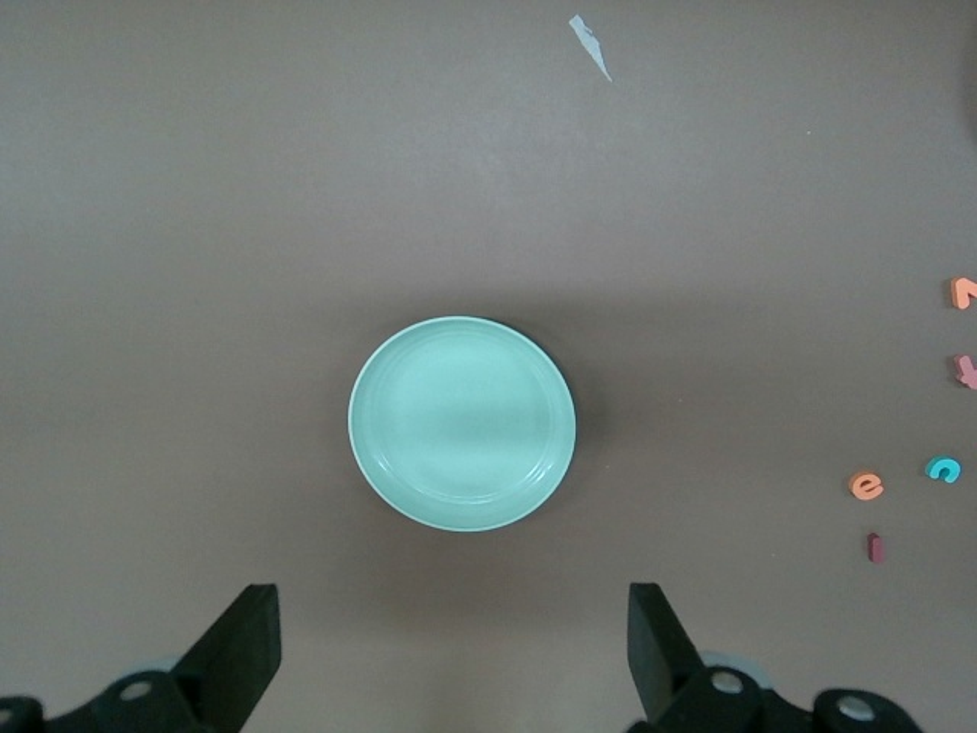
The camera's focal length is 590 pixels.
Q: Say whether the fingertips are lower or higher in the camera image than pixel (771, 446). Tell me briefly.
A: In the camera image, the fingertips appear lower than pixel (771, 446).
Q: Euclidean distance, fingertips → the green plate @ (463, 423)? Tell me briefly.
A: 36.6 cm.
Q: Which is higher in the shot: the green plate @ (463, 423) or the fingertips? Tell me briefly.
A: In the shot, the green plate @ (463, 423) appears higher than the fingertips.
